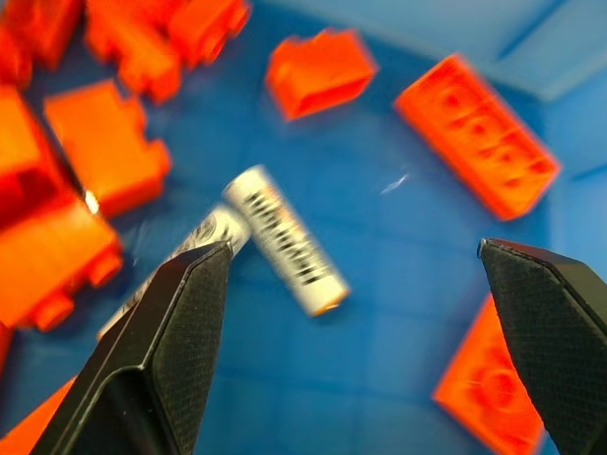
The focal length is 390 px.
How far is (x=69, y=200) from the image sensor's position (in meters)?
0.105

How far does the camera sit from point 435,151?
16.3 cm

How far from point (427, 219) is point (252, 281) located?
7.3cm

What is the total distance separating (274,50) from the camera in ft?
0.508

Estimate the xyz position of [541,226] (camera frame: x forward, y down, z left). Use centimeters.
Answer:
(16.4, -0.1, -10.0)

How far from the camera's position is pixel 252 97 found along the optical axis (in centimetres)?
14.8

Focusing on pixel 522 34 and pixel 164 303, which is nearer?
pixel 164 303

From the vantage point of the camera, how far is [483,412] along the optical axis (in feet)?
0.403

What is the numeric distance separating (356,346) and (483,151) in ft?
0.308

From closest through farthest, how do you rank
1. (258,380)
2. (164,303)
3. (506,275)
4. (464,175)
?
(164,303), (506,275), (258,380), (464,175)

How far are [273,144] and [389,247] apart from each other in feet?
0.191

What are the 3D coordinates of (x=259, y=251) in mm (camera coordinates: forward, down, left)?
(131, 8, 15)

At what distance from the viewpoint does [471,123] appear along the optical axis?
160 millimetres

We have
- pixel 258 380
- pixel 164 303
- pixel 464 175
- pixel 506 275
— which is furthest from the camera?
pixel 464 175

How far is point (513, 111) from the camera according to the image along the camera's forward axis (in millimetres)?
178

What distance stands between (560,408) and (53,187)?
126 mm

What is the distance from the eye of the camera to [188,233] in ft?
0.414

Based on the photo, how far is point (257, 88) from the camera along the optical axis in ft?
0.490

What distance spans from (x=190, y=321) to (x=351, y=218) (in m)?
0.085

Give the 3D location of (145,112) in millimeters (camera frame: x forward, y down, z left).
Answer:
(133, -40, 55)

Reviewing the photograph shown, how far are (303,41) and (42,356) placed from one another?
0.143 metres

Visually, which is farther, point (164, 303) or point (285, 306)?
point (285, 306)

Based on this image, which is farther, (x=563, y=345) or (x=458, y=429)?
(x=458, y=429)
